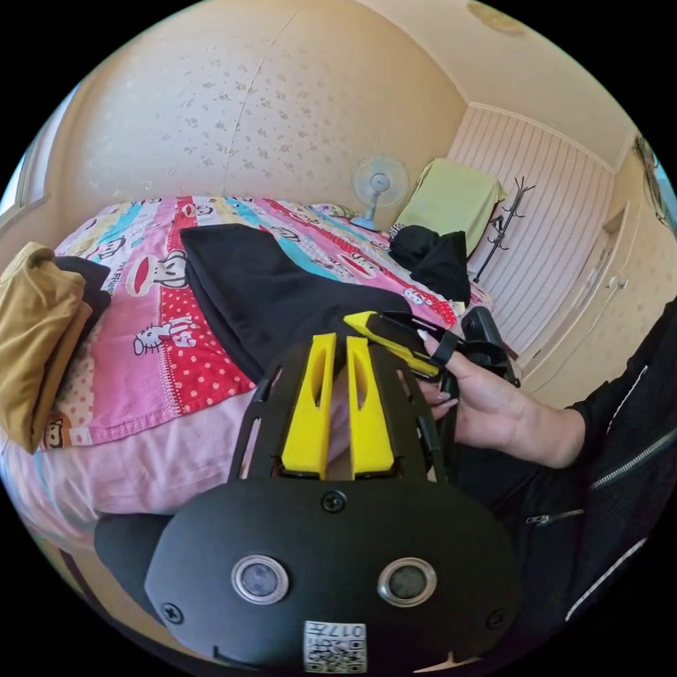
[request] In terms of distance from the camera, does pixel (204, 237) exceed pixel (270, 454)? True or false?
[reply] True.
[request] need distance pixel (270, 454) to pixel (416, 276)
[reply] 99.4 cm.
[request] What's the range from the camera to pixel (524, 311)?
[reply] 200.2 cm.
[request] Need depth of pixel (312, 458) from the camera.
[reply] 6.2 cm.
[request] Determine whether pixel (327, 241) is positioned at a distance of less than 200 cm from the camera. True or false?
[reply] True.
